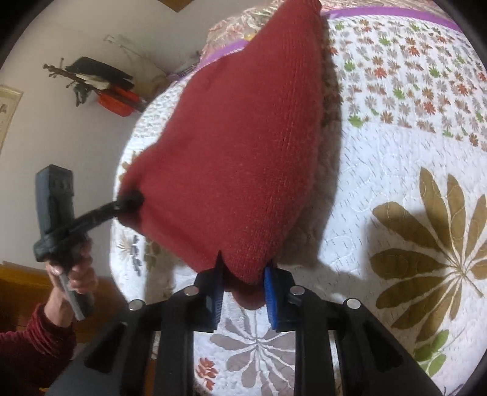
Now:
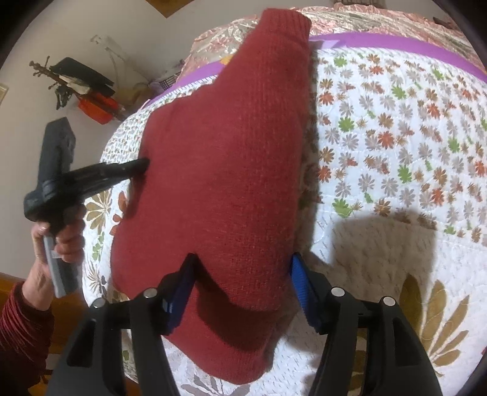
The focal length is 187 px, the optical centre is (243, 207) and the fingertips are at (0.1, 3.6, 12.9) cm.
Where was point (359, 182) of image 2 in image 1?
[365, 102]
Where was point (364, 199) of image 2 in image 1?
[371, 113]
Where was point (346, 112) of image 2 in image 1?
[348, 58]
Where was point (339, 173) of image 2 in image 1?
[349, 98]
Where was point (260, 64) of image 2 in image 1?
[280, 33]
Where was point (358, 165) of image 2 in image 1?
[362, 91]
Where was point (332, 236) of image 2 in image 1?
[352, 141]
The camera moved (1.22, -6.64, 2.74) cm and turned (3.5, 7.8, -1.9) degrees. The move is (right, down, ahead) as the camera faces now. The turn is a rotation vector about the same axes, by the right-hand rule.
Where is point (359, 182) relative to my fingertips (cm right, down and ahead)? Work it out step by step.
Same point in image 1: (365, 102)
Lens distortion: too large to triangulate
Depth by eye ≈ 11.6 cm
Right of the camera ≈ 8.4 cm
Down from the camera ≈ -1.8 cm
Offset = (right, down, depth) - fingertips = (8.4, -1.8, 11.6) - (0.1, 3.6, 12.9) = (8.3, -5.4, -1.3) cm
Would the fingertips close on that exact spot? no
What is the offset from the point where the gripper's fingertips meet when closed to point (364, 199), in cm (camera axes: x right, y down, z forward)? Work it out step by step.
Same point in image 1: (371, 113)
Lens distortion: too large to triangulate
Depth by eye ≈ 11.2 cm
Right of the camera ≈ 8.5 cm
Down from the camera ≈ -0.6 cm
Offset = (right, down, depth) - fingertips = (8.5, -0.6, 11.2) - (0.1, 3.6, 12.9) = (8.4, -4.2, -1.7) cm
Would the fingertips close on that exact spot? no
